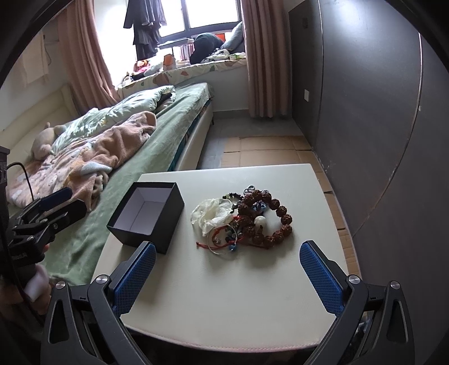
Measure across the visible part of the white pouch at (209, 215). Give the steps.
Physical span ≈ 8.1 cm
Opposite edges: (193, 224), (232, 203)
Span in the image = √((232 − 193)² + (224 − 203)²) = 44 px
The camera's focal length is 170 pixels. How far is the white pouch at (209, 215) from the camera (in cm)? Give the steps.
Depth = focal length × physical span / span in the image = 170 × 8.1 / 44 = 31.3 cm
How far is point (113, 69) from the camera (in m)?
1.356
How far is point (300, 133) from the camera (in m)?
1.352
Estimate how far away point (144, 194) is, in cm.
33.5
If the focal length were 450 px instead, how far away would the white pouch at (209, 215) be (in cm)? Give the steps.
Depth = focal length × physical span / span in the image = 450 × 8.1 / 44 = 82.8 cm
